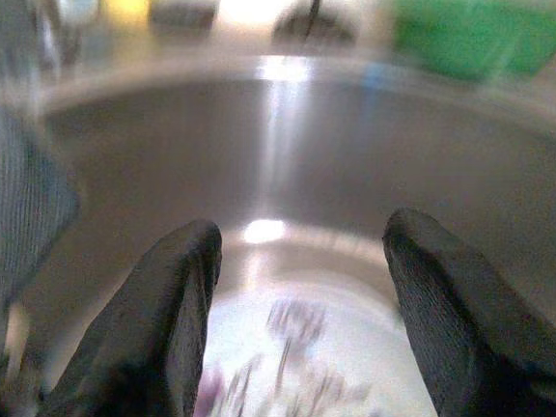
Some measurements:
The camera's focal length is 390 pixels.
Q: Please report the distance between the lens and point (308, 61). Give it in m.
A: Roughly 0.310 m.
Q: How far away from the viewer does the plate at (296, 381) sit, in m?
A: Roughly 0.230 m.
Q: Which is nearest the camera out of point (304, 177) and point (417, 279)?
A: Point (417, 279).
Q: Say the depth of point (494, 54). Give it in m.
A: Roughly 0.260 m.
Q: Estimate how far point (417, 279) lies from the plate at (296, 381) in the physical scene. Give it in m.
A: Roughly 0.173 m.
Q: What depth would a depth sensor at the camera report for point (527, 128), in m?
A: Roughly 0.252 m.
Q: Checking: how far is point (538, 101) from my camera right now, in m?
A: Roughly 0.268 m.
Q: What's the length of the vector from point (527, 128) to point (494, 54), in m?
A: Roughly 0.054 m.
